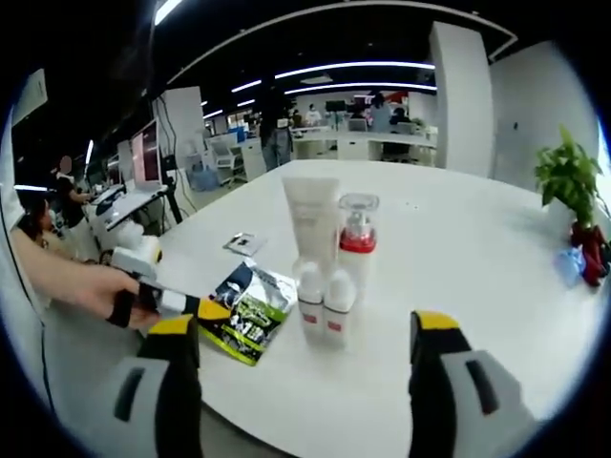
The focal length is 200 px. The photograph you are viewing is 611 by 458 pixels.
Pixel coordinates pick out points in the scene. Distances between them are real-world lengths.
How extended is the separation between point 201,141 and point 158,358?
4252mm

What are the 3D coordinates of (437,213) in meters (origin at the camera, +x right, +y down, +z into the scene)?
(0.373, -0.042, 0.468)

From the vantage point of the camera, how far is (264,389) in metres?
0.17

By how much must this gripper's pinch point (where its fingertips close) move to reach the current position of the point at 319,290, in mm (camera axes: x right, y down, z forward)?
(3, 4, 56)

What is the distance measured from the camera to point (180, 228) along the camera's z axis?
56.4cm

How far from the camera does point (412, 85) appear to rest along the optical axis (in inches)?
142.01

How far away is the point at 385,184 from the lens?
697 mm

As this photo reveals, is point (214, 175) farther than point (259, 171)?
Yes

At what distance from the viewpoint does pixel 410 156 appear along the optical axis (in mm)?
2749

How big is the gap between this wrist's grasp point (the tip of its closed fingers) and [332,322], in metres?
0.08

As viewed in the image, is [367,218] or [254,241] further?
[254,241]

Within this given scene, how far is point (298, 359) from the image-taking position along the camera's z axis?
20.6 centimetres

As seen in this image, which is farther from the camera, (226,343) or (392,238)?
(392,238)

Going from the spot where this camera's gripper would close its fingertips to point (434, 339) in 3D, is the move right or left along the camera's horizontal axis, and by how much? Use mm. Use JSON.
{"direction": "right", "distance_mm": 48}

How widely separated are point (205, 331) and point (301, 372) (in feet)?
0.47

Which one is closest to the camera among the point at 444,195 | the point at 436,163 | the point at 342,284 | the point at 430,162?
the point at 342,284

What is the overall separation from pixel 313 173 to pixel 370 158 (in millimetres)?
1716

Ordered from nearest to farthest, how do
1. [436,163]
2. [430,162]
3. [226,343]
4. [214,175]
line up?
[226,343] < [436,163] < [430,162] < [214,175]

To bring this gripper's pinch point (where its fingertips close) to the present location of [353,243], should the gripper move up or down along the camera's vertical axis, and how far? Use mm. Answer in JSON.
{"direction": "up", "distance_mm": 40}

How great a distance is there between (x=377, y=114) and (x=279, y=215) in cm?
403.3

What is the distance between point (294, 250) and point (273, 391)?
0.901 feet

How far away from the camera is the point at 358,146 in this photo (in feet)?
7.14

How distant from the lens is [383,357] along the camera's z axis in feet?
0.63

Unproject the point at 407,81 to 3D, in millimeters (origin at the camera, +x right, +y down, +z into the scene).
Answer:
(2664, -3790, 3610)

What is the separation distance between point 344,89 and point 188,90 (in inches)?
155.14

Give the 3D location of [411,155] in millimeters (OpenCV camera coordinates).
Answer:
(1738, -1179, 2735)

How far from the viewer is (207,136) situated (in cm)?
346.2
